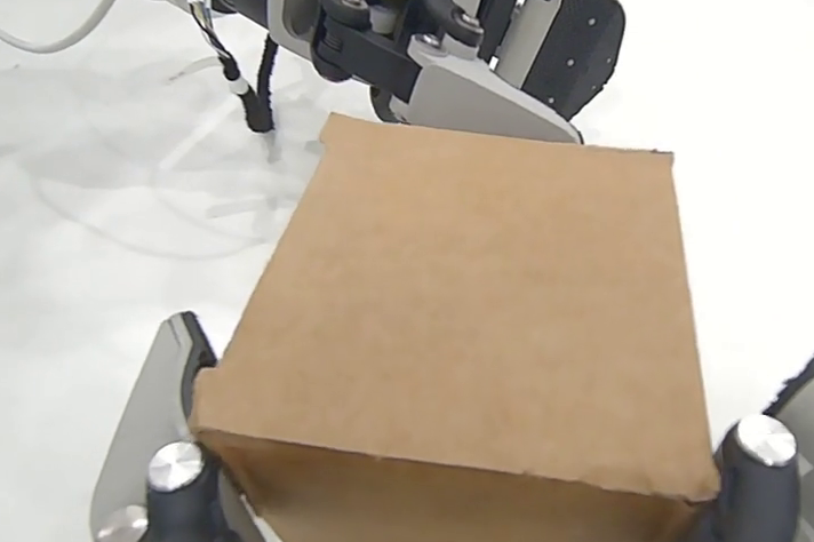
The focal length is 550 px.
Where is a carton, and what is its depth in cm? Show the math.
Position in the image: (477, 320)
Edge pixels: (232, 336), (703, 389)
Size in the image = √((703 - 232)² + (389 - 336)²) = 474 px
Actual size ≈ 7.8 cm
Depth = focal length × actual size / size in the image = 550 × 7.8 / 474 = 9.1 cm
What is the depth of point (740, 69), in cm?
30.5
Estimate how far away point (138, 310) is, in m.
0.201
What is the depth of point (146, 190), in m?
0.245
